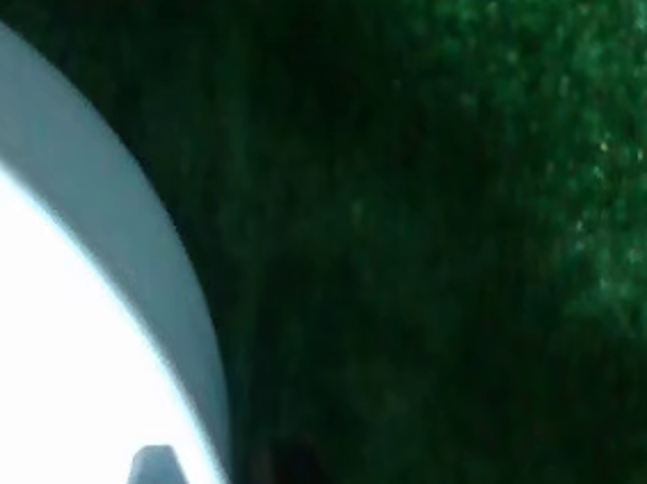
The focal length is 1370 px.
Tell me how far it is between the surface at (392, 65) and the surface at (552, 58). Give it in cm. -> 1.5 centimeters
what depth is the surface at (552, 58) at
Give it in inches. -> 5.4 inches
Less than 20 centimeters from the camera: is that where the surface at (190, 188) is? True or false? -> true
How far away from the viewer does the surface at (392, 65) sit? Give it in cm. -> 13.7 centimeters
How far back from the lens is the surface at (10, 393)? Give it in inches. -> 5.8 inches
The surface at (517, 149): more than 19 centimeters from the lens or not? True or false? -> false
